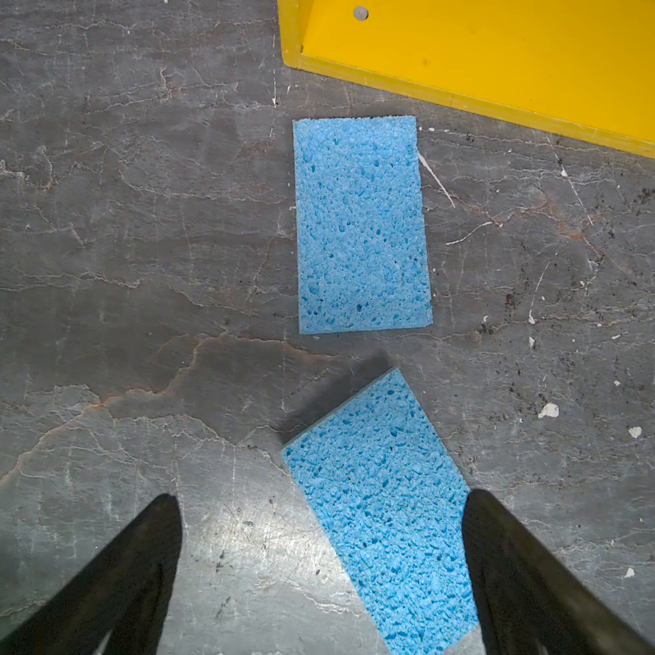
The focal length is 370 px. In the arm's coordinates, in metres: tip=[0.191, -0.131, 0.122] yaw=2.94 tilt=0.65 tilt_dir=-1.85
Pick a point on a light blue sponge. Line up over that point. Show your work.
Light blue sponge: at (380, 481)
Spot straight below the gripper: (307, 453)
Error right in the picture: about 0.038 m
Error up in the picture: about -0.014 m
Picture right, in the arm's axes = (cos(yaw), sin(yaw)) = (cos(2.94), sin(2.94)) = (-0.980, 0.200)
Picture up, in the arm's axes = (-sin(yaw), cos(yaw)) = (-0.200, -0.980)
Move = error right * picture right + error up * picture up = 0.038 * (-0.980, 0.200) + (-0.014) * (-0.200, -0.980) = (-0.034, 0.021) m
Target = tip + move = (0.191, -0.131) + (-0.034, 0.021) = (0.157, -0.110) m
Distance to move = sqrt((-0.034)^2 + 0.021^2) = 0.040 m
Lined up before the move (within 0.02 m)? 0.040 >= 0.02, so no
